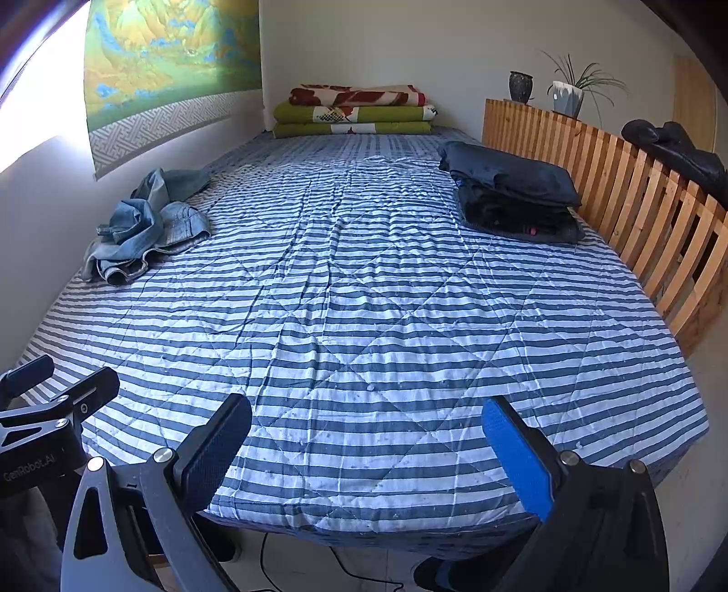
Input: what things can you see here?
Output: there's a bed with crumpled denim clothes, a dark folded pile and stacked bedding on it, plus a wall hanging, a wooden railing, a potted plant, a dark vase and black robot grippers.
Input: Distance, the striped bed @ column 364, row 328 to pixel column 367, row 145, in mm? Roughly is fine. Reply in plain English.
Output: A straight line from the striped bed @ column 364, row 328 to pixel column 367, row 145 would be 1010 millimetres long.
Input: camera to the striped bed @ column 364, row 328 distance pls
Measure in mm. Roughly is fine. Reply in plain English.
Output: The camera's distance to the striped bed @ column 364, row 328 comes out to 308 millimetres.
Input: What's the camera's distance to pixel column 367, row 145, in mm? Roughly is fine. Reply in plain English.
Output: From the lens, pixel column 367, row 145 is about 1009 millimetres away.
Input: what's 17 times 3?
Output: 51
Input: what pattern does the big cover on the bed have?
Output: dark blue and white stripes
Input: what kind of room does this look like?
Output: a bedroom
